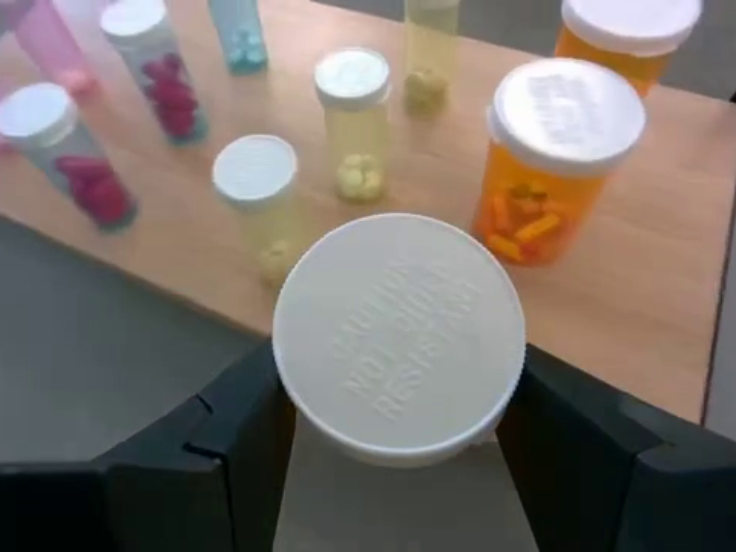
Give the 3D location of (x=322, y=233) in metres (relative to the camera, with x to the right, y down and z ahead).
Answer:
(-0.020, -0.018, 0.216)

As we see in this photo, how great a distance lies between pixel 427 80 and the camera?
9.16 inches

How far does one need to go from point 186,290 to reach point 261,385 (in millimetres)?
140

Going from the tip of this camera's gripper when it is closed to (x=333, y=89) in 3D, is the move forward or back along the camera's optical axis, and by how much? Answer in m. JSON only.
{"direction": "forward", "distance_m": 0.055}

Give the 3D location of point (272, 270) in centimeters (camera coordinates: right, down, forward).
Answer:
(-3.8, -0.2, 19.5)

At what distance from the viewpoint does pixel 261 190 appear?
0.148 metres

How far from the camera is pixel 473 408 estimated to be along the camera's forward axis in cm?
8.4

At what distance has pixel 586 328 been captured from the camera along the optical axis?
0.190 meters

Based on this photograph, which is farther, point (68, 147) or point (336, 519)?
point (336, 519)

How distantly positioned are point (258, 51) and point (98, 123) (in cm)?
9.3

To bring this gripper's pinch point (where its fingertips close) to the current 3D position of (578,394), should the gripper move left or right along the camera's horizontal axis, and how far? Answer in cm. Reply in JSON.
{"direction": "right", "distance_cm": 2.4}

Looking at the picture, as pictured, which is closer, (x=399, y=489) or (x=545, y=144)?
(x=545, y=144)

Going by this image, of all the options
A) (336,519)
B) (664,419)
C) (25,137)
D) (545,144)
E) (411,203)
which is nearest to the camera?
(664,419)

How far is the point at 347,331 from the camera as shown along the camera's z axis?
0.088 m

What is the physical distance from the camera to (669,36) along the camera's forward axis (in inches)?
6.69

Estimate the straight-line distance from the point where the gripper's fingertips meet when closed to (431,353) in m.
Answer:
0.023

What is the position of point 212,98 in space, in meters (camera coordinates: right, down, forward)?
(-0.083, -0.094, 0.262)

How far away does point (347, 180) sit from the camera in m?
0.207

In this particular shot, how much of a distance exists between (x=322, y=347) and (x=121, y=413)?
0.599ft

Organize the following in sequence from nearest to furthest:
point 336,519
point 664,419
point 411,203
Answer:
point 664,419 → point 336,519 → point 411,203

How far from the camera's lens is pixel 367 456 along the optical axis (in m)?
0.083

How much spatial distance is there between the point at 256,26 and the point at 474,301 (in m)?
0.207

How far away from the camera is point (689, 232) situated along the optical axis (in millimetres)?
209

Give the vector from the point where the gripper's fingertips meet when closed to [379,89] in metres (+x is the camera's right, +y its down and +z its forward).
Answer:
(-0.004, -0.080, 0.057)

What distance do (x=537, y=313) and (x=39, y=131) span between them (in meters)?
0.189

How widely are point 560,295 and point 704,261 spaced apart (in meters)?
0.061

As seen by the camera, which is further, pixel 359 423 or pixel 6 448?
pixel 6 448
